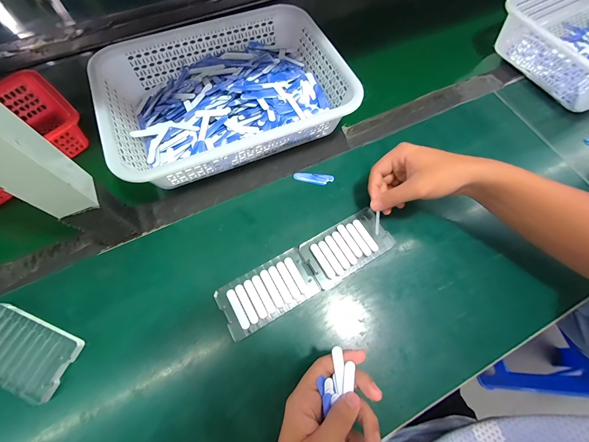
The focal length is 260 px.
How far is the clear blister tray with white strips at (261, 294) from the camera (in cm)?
33.6
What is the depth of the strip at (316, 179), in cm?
40.8
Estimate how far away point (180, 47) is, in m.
0.380
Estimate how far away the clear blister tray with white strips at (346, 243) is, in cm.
36.3
